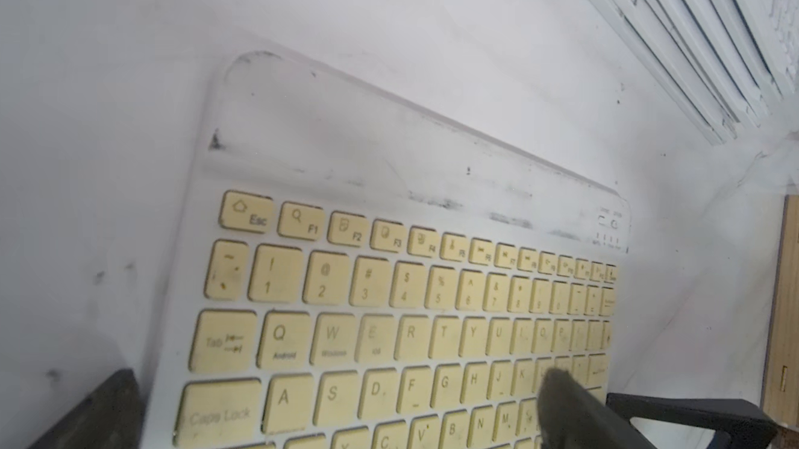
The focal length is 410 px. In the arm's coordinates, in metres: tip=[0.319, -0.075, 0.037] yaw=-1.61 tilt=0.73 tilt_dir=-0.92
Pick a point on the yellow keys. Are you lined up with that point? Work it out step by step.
Yellow keys: at (412, 339)
Where the gripper would land if lowered straight down: (292, 350)
Gap right in the image ≈ 0.046 m
Gap up in the image ≈ -0.008 m, after correcting for the viewing angle (in raw pixels, the point is above the landing spot)
Image right, in the arm's axes = (cos(yaw), sin(yaw)) = (cos(-1.61), sin(-1.61)) = (-0.039, -0.999)
Image up, in the arm's axes = (-sin(yaw), cos(yaw)) = (0.999, -0.039)
Move = gap right × image right + gap up × image up = 0.046 × (-0.039, -0.999) + (-0.008) × (0.999, -0.039) = (-0.010, -0.046) m
Target = tip + move = (0.319, -0.075) + (-0.010, -0.046) = (0.309, -0.121) m
Distance to move = √((-0.010)² + (-0.046)²) = 0.047 m
Lined up (within 0.02 m)? 0.047 ≥ 0.02, so no
